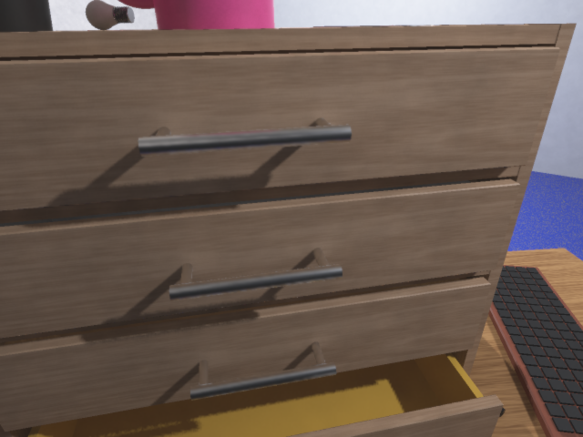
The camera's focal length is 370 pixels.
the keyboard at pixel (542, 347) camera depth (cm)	53.9
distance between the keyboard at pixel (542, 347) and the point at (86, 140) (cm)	62.8
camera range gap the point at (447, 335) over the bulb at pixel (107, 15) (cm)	9.6
